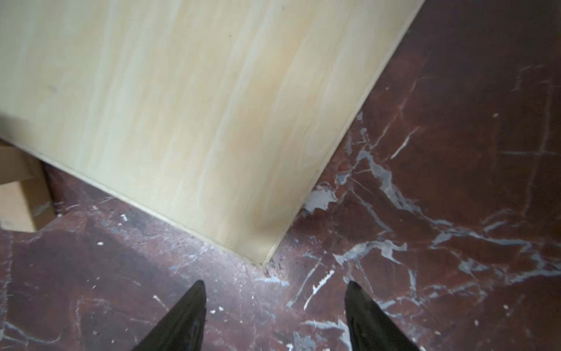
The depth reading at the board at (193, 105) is 97 millimeters.
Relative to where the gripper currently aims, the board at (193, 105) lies 40 millimeters to the left and 74 millimeters up.
